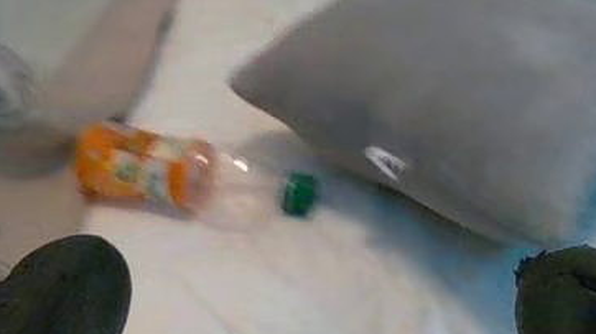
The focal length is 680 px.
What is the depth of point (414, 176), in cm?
39.1
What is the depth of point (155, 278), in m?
0.45
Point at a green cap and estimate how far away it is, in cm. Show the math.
Location: (302, 188)
Edge pixels: (294, 216), (304, 173)
Apparent size = √((304 − 294)² + (216 − 173)²) = 44 px
True size ≈ 3.1 cm
Depth = focal length × true size / apparent size = 680 × 3.1 / 44 = 47.9 cm
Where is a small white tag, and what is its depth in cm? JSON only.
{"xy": [382, 160], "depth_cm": 40.6}
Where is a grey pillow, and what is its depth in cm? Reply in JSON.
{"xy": [488, 74], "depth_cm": 37.8}
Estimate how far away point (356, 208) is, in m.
0.48
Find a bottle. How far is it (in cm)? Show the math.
Location: (188, 176)
Edge pixels: (78, 150), (310, 208)
Apparent size = √((310 − 78)² + (208 − 150)²) = 239 px
True size ≈ 17.6 cm
Depth = focal length × true size / apparent size = 680 × 17.6 / 239 = 50.1 cm
